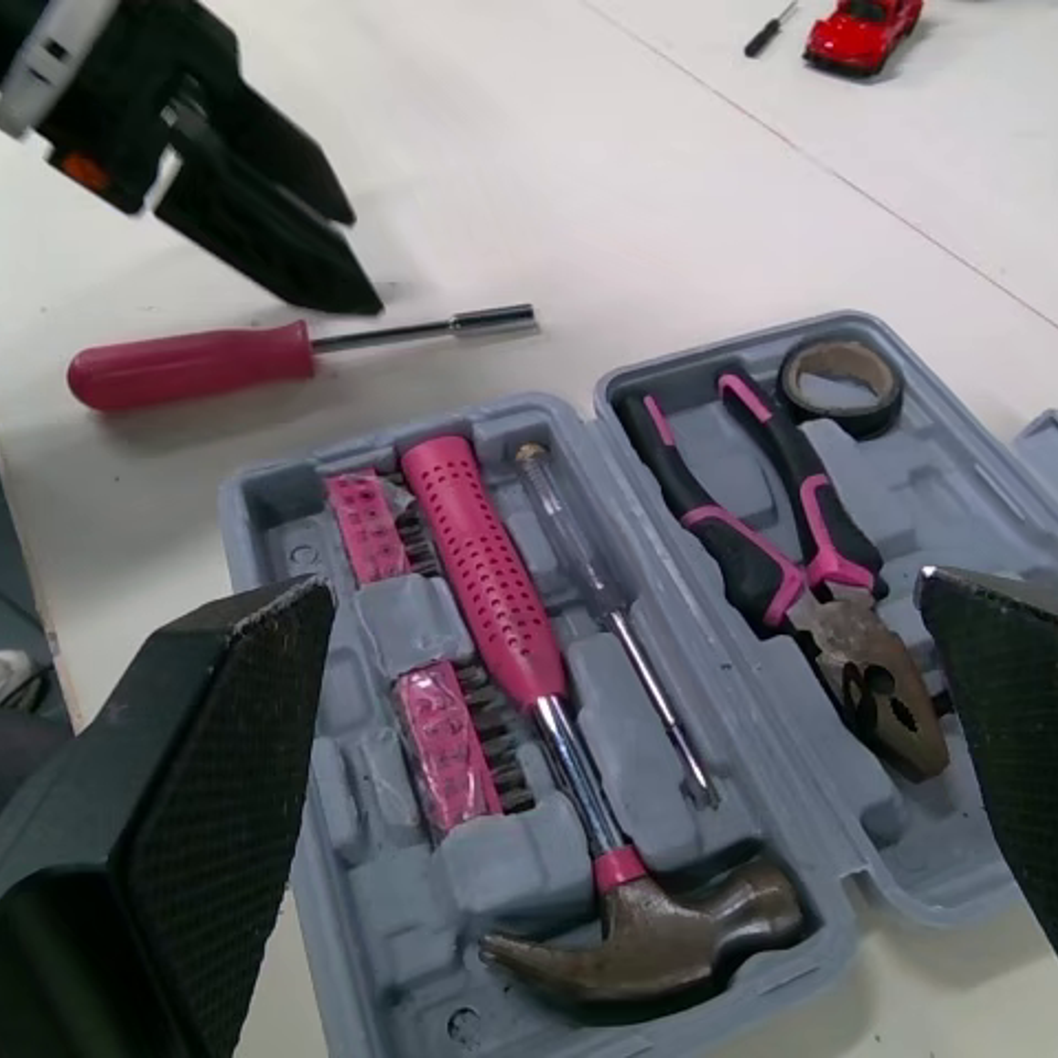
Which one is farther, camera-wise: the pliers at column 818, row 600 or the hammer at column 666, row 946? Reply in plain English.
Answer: It's the pliers.
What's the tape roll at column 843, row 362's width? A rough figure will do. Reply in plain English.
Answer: Somewhere near 4 cm.
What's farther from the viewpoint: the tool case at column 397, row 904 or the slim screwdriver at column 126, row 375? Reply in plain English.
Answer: The slim screwdriver, I'd say.
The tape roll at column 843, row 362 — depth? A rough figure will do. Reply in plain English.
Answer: Its depth is about 32 cm.
